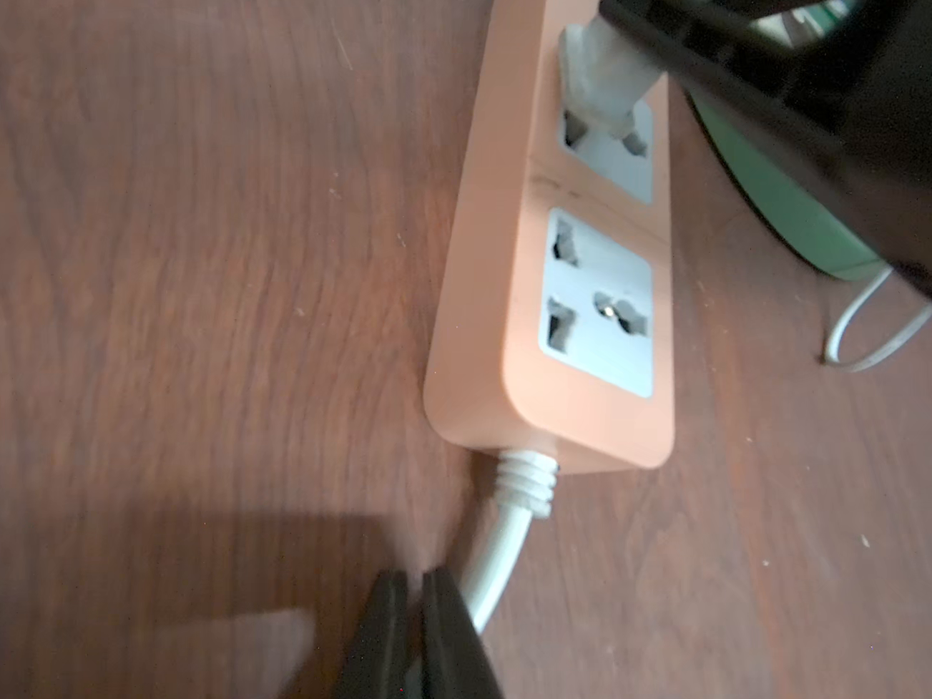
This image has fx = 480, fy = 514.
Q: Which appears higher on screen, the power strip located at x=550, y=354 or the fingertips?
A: the power strip located at x=550, y=354
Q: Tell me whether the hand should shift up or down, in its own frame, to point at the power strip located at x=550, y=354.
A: up
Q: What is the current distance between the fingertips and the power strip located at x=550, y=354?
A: 1.9 inches
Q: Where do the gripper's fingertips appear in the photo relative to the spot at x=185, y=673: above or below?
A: above
